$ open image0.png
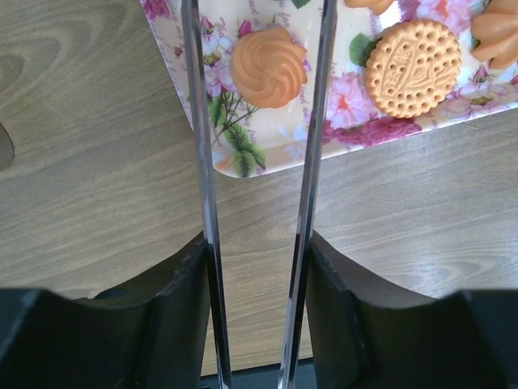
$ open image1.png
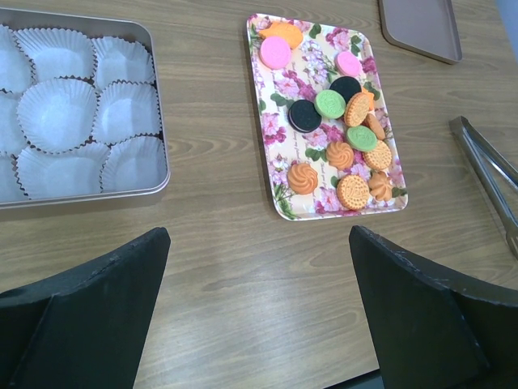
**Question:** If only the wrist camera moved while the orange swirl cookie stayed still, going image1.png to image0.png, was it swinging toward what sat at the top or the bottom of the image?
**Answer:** the bottom

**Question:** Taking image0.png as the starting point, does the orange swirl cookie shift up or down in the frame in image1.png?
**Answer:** down

